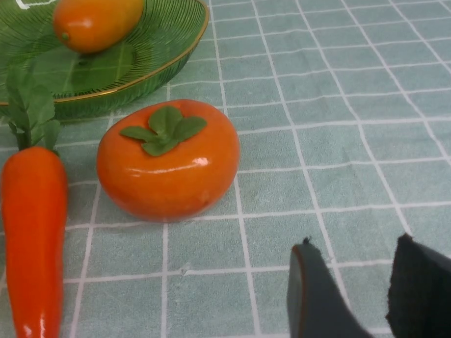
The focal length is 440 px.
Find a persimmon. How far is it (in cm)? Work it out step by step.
Location: (169, 149)
Edges: (100, 181), (238, 142)
Span in the image = √((238 - 100)² + (181 - 142)²) = 143 px
Real span ≈ 8.6 cm
Depth = focal length · real span / span in the image = 440 · 8.6 / 143 = 26.5 cm
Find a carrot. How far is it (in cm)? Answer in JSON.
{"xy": [33, 176], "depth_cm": 27.0}
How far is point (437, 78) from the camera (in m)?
0.365
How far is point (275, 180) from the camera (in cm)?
29.7
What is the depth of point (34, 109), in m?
0.308
